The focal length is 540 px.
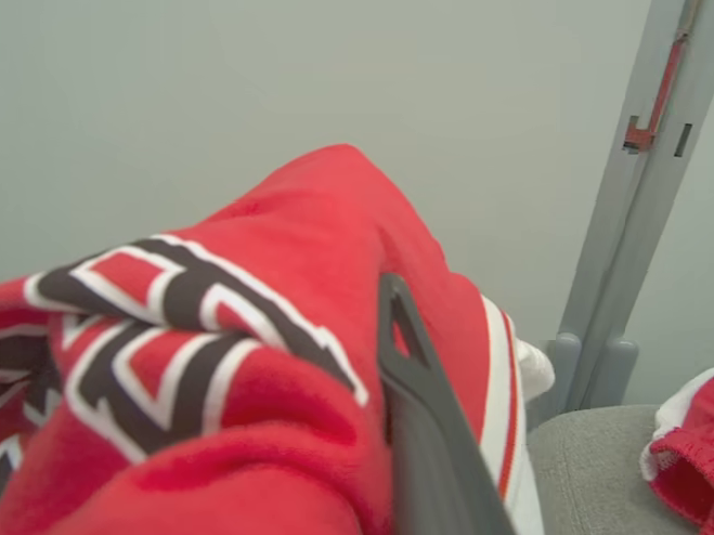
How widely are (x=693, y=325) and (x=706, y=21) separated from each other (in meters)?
0.348

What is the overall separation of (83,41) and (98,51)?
1.7cm

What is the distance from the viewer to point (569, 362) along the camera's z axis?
0.670 metres

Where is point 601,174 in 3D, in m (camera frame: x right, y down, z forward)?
(0.268, -0.102, 0.583)

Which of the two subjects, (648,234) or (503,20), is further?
(648,234)

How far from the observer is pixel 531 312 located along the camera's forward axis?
0.662m

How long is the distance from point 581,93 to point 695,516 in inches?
16.40

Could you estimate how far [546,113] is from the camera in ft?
1.842

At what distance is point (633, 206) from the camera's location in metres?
0.600

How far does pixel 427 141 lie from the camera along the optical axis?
0.586m

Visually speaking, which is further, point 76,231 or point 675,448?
point 76,231

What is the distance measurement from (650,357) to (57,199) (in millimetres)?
780

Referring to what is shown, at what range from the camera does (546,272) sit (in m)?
0.637

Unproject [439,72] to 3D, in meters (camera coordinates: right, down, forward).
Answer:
(0.086, -0.203, 0.554)

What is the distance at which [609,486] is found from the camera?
0.329m

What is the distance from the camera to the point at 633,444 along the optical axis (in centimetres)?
35.5

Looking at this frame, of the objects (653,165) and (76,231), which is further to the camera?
(76,231)
